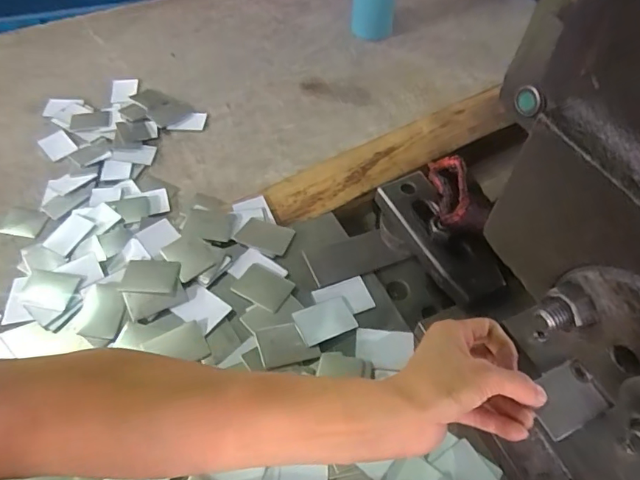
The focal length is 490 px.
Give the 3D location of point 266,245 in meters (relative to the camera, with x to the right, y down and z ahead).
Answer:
(-0.051, 0.005, 0.467)

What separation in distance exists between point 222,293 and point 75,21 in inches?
24.11

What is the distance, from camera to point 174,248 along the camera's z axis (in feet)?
1.51

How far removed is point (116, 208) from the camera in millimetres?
546

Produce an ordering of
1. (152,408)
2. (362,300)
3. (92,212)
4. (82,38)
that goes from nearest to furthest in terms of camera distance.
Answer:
1. (152,408)
2. (362,300)
3. (92,212)
4. (82,38)

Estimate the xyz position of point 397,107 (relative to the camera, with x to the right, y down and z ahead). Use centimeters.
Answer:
(10.7, -18.3, 67.5)

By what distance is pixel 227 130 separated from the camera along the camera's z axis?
630mm

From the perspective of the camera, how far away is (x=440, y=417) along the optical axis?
270 mm

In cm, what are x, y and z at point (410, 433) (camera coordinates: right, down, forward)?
(4.9, 10.6, 26.7)

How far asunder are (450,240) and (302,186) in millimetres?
176

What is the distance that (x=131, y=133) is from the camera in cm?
62.9

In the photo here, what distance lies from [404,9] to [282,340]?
2.088 ft

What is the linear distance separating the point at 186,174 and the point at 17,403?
1.306 ft

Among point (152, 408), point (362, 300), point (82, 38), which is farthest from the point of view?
point (82, 38)

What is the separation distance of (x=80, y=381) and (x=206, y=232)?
0.794 feet

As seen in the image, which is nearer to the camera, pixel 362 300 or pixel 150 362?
pixel 150 362

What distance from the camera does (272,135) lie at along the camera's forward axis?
62.8cm

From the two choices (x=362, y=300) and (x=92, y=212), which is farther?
(x=92, y=212)

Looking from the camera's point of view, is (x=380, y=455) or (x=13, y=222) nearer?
(x=380, y=455)

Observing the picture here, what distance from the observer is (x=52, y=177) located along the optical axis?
1.918 feet

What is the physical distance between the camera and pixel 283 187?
1.710 feet

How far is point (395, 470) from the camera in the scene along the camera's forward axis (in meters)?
0.34

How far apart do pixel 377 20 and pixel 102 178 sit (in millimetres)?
463
